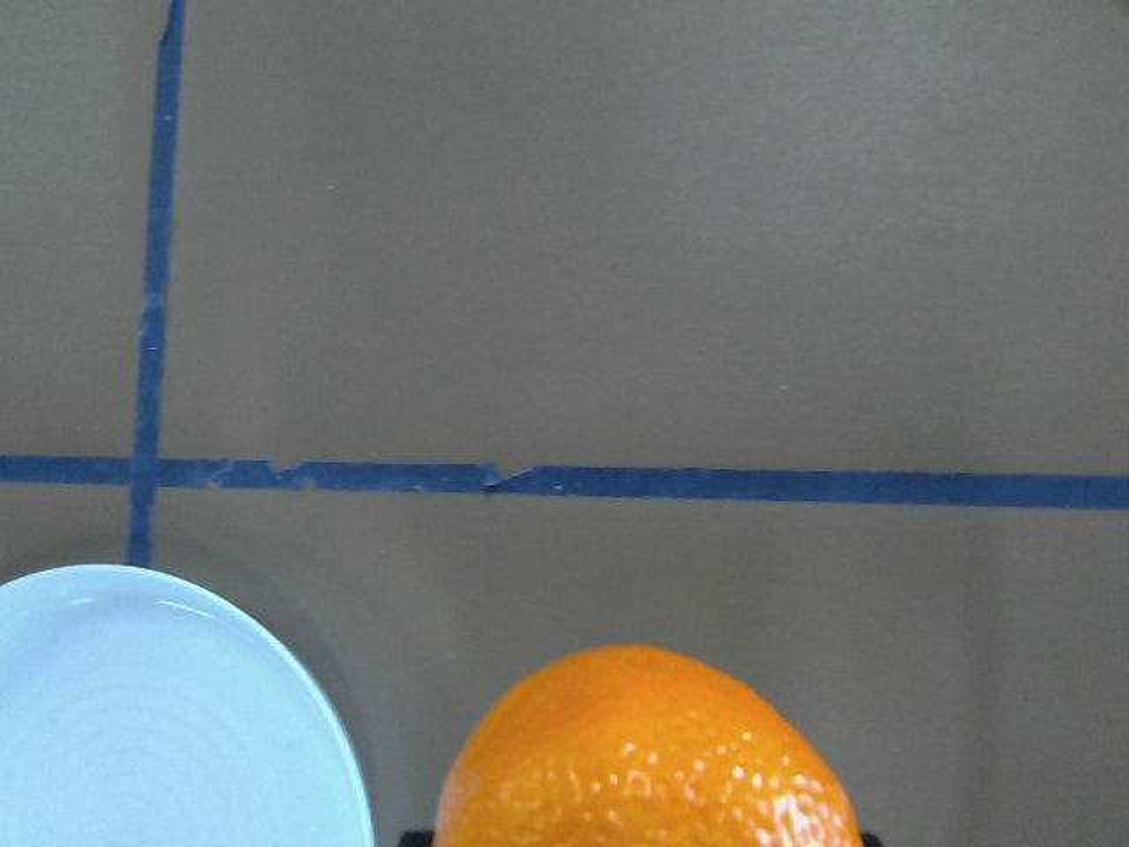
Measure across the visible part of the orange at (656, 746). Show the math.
Real size ~ 6.5 cm
Opposite edges: (464, 746), (810, 746)
Apparent size = 810 - 464 = 346 px
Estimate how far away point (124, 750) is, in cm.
27.7
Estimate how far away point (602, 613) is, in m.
0.260
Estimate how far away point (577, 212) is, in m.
0.275
